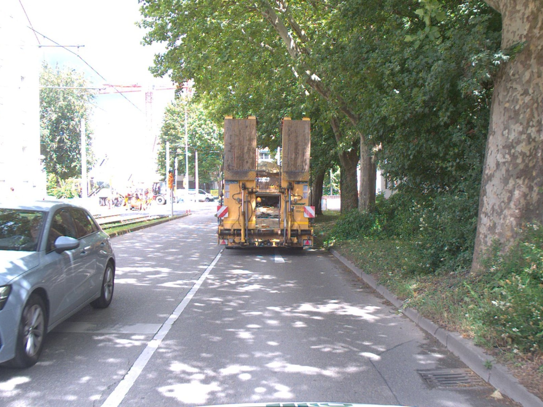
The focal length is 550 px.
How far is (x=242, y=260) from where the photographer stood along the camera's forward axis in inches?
527

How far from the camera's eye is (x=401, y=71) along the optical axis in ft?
27.6

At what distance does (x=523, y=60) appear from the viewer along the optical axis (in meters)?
6.68

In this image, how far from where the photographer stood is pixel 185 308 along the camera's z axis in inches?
294

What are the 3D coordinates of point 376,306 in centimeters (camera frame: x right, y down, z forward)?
(148, 140, 775)

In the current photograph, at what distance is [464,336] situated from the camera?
5.37 meters

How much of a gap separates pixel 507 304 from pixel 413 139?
495 centimetres

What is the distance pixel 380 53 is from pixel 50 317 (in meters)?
5.76

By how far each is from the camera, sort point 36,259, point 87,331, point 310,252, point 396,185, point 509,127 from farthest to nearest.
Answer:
point 310,252 → point 396,185 → point 509,127 → point 87,331 → point 36,259

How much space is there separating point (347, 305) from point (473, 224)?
210 cm

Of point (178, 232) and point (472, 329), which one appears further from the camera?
point (178, 232)

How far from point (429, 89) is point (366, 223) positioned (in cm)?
933

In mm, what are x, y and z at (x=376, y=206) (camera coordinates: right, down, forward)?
(3300, 78, 17167)

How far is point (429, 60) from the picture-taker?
7.65 meters

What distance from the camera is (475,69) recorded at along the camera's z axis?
261 inches

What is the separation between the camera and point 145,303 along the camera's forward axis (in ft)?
25.8

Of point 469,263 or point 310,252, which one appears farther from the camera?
point 310,252

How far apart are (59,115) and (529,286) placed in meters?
76.8

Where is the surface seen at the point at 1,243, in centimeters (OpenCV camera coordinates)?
(-272, 39, 558)

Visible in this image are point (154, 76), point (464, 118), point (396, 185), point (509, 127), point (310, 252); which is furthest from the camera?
point (154, 76)

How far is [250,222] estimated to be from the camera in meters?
14.0

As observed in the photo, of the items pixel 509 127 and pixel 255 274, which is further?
pixel 255 274

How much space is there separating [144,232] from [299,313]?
1646 centimetres
